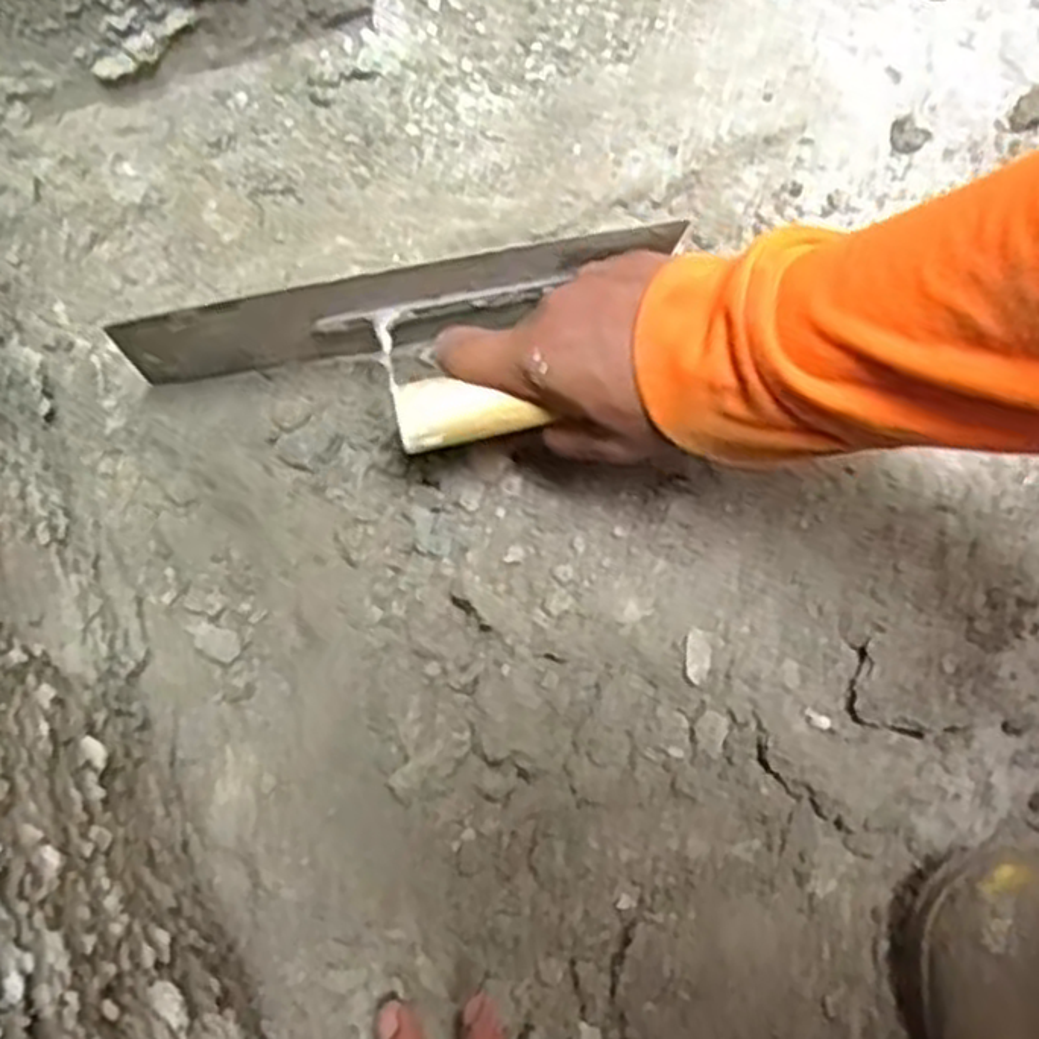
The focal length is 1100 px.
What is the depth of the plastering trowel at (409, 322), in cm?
48.7
